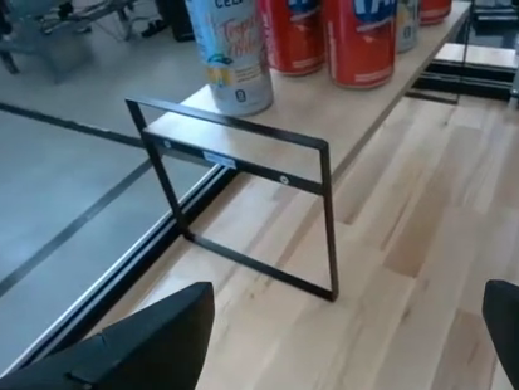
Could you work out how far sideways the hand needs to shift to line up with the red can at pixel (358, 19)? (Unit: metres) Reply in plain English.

Something like 0.025 m right.

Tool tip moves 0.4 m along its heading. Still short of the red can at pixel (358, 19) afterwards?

nope

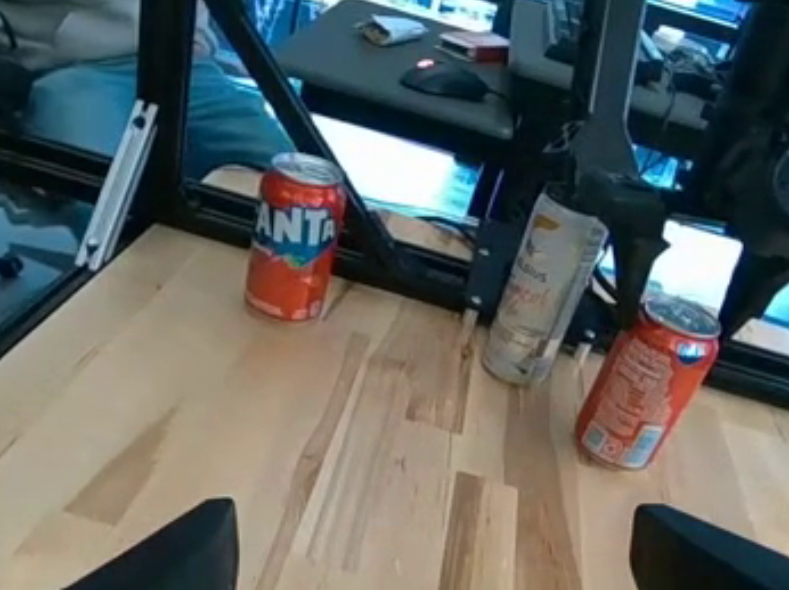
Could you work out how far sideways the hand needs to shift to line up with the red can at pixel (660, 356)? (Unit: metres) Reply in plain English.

Something like 0.172 m right.

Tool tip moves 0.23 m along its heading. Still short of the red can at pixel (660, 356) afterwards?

yep

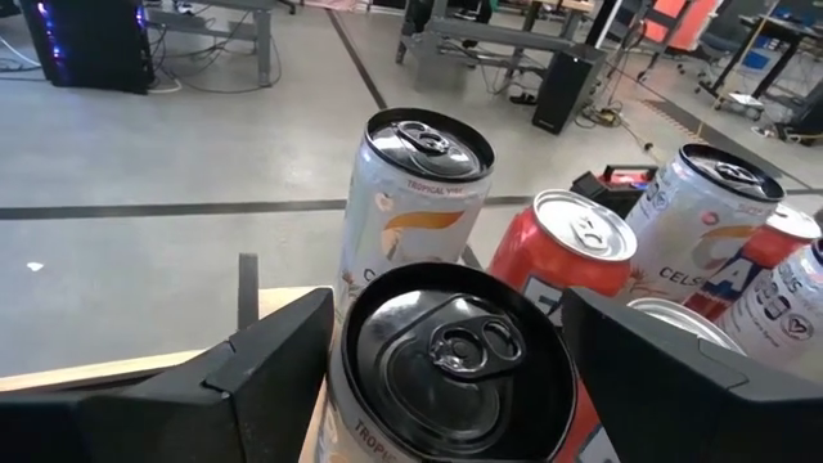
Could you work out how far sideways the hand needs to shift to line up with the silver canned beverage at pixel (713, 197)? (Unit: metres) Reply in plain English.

Something like 0.140 m right.

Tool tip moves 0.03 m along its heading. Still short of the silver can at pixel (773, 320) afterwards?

yep

